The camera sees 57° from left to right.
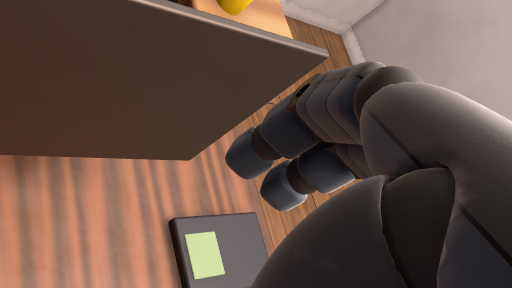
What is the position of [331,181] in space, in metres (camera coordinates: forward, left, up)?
(0.167, -0.027, -0.013)

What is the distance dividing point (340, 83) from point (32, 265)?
57.2cm

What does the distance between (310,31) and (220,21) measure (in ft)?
9.059

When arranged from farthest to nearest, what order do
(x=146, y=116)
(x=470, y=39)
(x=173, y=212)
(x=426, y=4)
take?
(x=426, y=4) > (x=470, y=39) > (x=173, y=212) > (x=146, y=116)

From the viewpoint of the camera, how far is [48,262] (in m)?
0.601

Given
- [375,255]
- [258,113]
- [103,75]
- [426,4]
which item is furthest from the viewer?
[426,4]

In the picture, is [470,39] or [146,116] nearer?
[146,116]

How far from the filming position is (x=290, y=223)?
207.8 cm

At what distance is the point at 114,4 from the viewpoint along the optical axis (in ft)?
0.950

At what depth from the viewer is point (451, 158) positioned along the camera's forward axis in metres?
0.073

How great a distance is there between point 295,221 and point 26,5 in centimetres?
190.8

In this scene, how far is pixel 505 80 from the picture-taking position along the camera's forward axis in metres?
2.508

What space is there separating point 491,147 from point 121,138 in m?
0.427

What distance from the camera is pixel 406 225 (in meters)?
0.069

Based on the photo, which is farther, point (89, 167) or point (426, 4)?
point (426, 4)

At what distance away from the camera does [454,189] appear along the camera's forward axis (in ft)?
0.229

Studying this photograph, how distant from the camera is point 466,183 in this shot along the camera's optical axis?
6.6 centimetres

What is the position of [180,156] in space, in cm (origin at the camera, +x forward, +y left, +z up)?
(55.0, 8.8, -1.4)

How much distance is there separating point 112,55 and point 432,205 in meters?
0.305

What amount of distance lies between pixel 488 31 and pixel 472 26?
96 mm

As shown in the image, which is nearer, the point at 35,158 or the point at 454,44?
the point at 35,158

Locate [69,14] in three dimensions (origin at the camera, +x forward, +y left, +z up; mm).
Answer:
(287, 113, 78)

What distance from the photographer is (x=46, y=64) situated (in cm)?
32.5
